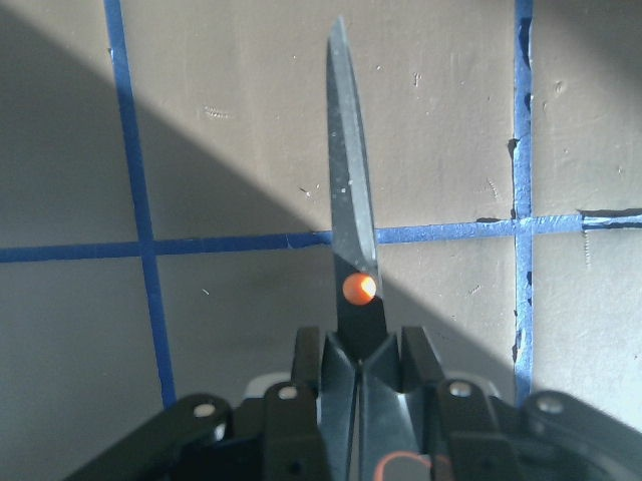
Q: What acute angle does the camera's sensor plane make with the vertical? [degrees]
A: 81 deg
